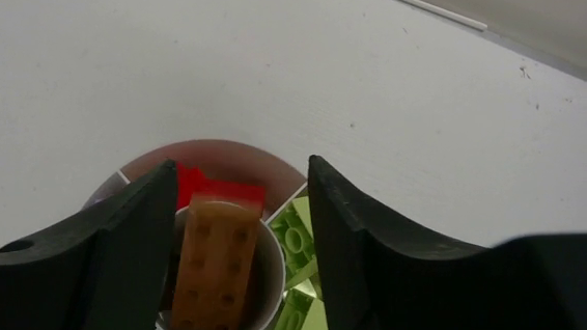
* **end effector tip to the red brick at 210,185 distance:** 3.2 in.
* **the brown brick at 214,272 left-right offset from the jaws:** Left 0.5 in.
* **lens-to-brown brick at 214,272 distance:** 6.9 in.
